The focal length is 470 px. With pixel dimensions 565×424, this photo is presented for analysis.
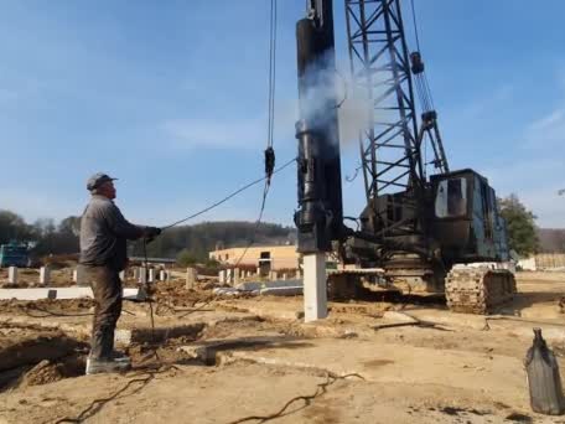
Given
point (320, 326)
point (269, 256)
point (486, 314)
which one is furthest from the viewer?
point (269, 256)

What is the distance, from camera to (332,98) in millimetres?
7889

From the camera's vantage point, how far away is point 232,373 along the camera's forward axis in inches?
146

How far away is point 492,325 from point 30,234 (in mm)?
55814

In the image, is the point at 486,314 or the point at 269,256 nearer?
the point at 486,314

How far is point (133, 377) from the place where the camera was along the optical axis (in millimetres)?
3611

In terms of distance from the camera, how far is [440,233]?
439 inches

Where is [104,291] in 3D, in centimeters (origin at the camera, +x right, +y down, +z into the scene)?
(-152, 68, 404)

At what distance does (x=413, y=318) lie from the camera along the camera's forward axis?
295 inches

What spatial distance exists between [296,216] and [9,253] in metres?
25.9

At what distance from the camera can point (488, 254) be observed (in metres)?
11.5

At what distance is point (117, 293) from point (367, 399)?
231cm

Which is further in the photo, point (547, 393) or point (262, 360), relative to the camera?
point (262, 360)

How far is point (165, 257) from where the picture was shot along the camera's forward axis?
72.6m

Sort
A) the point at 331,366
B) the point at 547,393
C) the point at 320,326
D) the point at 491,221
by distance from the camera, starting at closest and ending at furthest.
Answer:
the point at 547,393 → the point at 331,366 → the point at 320,326 → the point at 491,221

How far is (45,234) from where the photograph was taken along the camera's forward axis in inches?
2113

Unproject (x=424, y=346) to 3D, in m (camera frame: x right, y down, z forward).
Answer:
(1.57, 1.49, 5.28)

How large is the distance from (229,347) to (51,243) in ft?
171

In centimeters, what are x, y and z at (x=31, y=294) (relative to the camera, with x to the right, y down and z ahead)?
(-623, 204, 1167)

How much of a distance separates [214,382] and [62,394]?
1013 millimetres

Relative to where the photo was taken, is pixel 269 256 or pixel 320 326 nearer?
pixel 320 326

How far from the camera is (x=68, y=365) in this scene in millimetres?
4581

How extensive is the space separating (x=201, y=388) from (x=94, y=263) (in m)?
1.55
